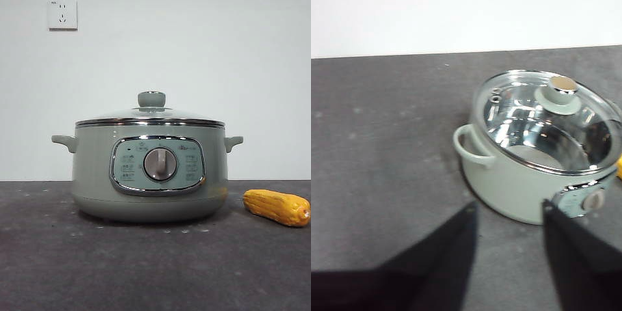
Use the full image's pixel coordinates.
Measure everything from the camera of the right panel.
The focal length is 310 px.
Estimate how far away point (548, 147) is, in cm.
59.2
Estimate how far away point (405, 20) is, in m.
0.72
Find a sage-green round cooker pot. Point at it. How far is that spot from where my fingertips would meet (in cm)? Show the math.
Where the fingertips would meet: pixel (509, 210), depth ≈ 13.3 cm
Sage-green round cooker pot: pixel (512, 185), depth ≈ 41.3 cm
Ahead = object depth - fingertip depth = 41.3 - 13.3 = 28.0 cm
Right of the fingertips ≈ 0.3 cm
Down from the fingertips ≈ 2.3 cm
Straight-line distance = √(ahead² + right² + down²) = √(28.0² + 0.3² + 2.3²) = 28.1 cm
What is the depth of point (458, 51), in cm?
84.5
